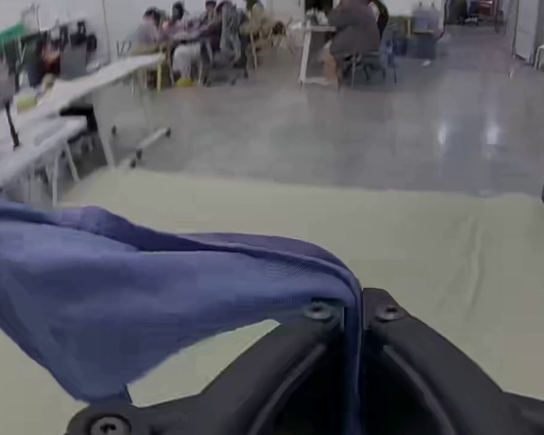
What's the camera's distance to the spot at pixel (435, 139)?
267.6 cm
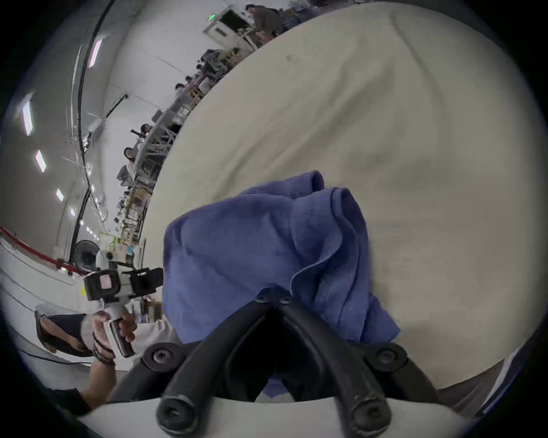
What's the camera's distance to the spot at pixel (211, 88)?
337.1 cm
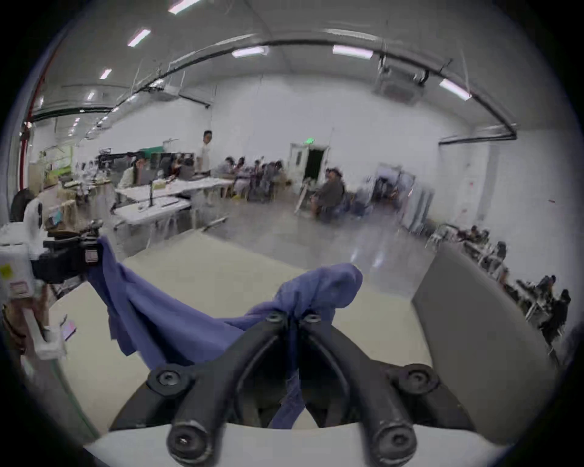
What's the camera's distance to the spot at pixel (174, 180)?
238.8 cm
